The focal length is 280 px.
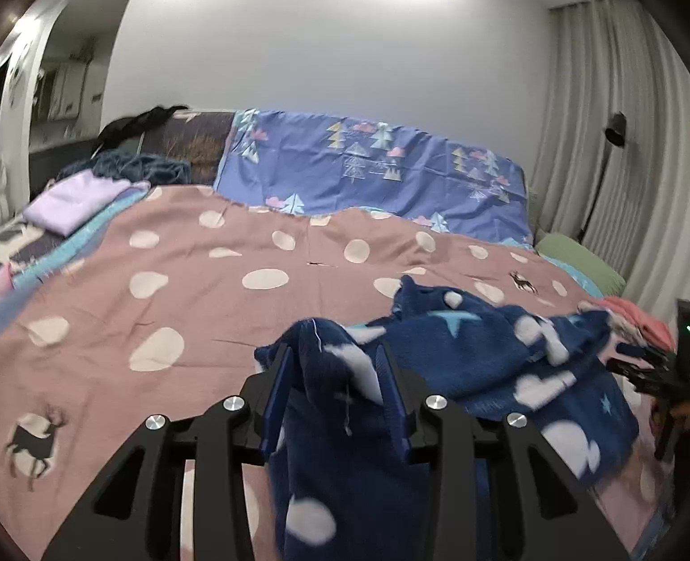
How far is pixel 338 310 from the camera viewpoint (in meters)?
0.352

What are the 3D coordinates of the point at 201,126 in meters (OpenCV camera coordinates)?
(-0.619, -0.676, 0.942)

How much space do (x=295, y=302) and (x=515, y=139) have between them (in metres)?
1.637

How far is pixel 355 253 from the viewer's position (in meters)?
0.721

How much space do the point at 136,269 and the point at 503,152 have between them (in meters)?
1.711

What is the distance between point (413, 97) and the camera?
3.634 ft

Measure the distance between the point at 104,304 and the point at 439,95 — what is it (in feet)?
4.998

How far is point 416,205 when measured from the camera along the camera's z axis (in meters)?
1.107

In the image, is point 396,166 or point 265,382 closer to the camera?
point 265,382

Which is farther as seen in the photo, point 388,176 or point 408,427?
point 388,176

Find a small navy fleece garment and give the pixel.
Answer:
(474, 349)

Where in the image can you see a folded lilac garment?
(75, 200)

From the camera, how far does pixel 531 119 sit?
118.3 centimetres

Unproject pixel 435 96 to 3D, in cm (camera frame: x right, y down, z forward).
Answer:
(46.5, -92.5, 111.1)

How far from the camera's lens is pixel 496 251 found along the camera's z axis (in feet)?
2.677

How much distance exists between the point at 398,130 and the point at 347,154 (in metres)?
0.271

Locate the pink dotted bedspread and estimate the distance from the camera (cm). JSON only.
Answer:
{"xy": [183, 268], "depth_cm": 41.0}

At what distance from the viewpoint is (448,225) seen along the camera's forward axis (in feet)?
3.610

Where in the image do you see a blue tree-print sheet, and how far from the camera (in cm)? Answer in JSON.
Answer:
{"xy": [376, 165], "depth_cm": 107.1}

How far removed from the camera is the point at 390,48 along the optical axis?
989mm

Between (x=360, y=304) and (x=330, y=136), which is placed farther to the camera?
(x=330, y=136)
